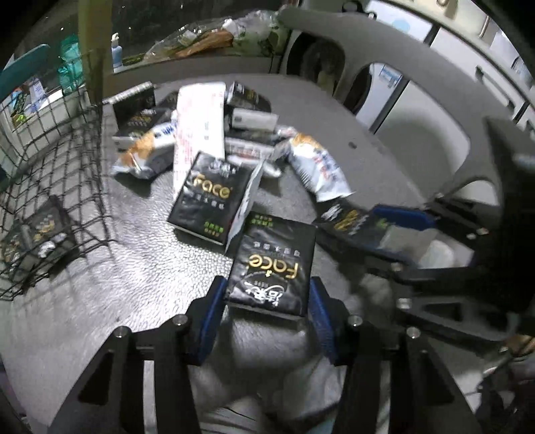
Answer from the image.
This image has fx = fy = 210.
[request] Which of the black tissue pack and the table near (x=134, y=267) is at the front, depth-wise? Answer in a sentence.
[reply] Of the black tissue pack and the table, the one in front from the camera's view is the black tissue pack.
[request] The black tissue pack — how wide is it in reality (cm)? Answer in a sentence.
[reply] The breadth of the black tissue pack is about 4.4 centimetres.
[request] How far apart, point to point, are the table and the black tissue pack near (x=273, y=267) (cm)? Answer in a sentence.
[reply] The distance of the table from the black tissue pack is about 11.2 centimetres.
